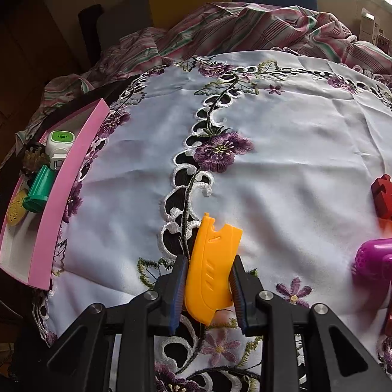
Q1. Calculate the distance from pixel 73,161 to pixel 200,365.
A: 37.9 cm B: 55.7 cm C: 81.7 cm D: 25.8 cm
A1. D

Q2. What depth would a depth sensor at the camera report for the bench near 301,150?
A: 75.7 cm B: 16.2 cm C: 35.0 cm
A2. B

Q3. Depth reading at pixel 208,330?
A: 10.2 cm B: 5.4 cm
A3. A

